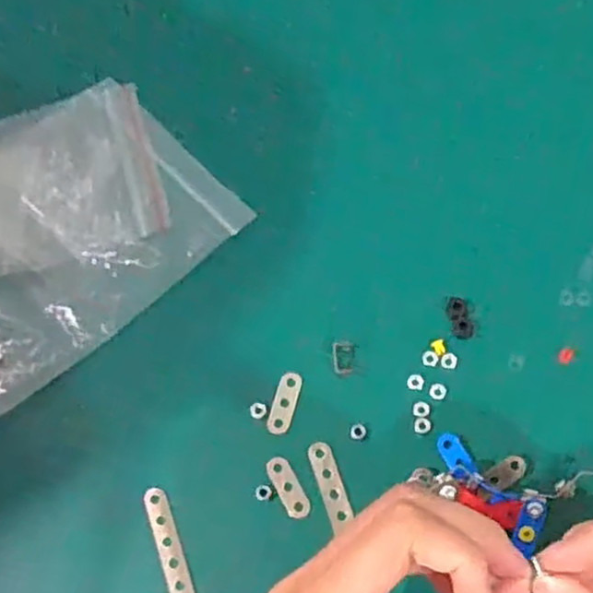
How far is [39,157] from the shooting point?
0.391m

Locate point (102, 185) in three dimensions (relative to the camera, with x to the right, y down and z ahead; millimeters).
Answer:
(-92, -51, 383)

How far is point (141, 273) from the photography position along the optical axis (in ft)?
1.197

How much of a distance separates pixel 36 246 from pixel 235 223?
0.094m

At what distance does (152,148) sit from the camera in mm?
390

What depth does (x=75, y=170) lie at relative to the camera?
38.7 cm

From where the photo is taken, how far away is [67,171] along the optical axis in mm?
388

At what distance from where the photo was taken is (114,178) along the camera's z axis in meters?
0.383

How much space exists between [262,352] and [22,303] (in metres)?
0.114

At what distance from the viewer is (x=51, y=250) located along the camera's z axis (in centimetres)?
37.3

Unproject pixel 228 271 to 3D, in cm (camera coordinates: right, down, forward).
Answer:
(-3.2, -1.0, 36.9)

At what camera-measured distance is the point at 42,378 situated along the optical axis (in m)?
0.353

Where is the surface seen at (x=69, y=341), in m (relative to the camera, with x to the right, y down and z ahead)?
(-0.105, 0.023, 0.359)

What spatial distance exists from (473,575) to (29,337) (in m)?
0.252

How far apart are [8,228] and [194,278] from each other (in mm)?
91

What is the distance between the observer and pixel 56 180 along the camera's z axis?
386 millimetres

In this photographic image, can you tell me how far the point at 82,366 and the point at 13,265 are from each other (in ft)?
0.200
